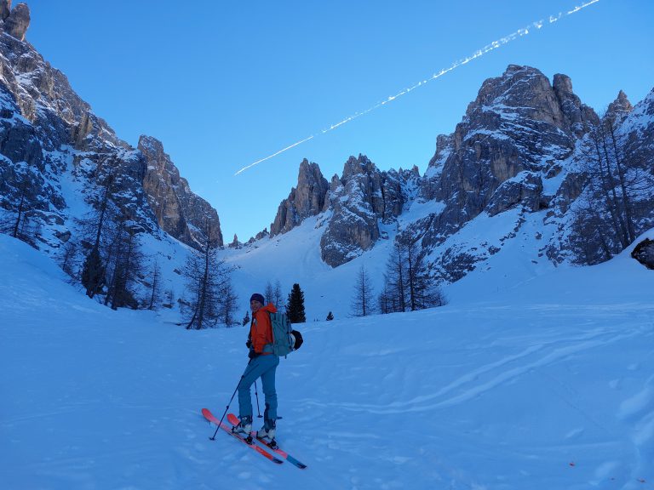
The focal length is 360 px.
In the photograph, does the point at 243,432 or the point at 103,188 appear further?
the point at 103,188

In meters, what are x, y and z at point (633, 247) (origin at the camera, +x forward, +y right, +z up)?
(18.39, 15.69, -0.11)

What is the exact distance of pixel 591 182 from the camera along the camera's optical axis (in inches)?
1026

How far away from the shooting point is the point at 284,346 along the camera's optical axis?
219 inches

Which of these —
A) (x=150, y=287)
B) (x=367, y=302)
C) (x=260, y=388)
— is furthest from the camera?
(x=150, y=287)

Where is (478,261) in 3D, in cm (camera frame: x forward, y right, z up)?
(6444, 2714, -298)

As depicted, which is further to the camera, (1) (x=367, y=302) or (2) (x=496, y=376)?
(1) (x=367, y=302)

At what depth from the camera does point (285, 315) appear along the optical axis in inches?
229

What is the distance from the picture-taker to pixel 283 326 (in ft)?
18.6

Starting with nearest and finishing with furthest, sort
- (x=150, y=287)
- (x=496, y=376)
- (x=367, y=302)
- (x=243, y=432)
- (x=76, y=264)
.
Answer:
(x=243, y=432) → (x=496, y=376) → (x=76, y=264) → (x=367, y=302) → (x=150, y=287)

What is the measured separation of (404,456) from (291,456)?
1424mm

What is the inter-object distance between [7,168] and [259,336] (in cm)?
9816

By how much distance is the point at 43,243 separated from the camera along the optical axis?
58.4 meters

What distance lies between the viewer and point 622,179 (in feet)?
71.0

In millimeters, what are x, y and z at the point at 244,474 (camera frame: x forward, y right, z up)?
(3938, -902, -2518)

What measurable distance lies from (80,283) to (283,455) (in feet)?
93.7

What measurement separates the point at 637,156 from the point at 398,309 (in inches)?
1101

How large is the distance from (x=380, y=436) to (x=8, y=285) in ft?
58.5

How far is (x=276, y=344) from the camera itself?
18.2 feet

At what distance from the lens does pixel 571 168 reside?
72.8 meters

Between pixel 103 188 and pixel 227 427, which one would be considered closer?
pixel 227 427

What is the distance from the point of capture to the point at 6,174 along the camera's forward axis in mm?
74938

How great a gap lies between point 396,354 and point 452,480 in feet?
20.2
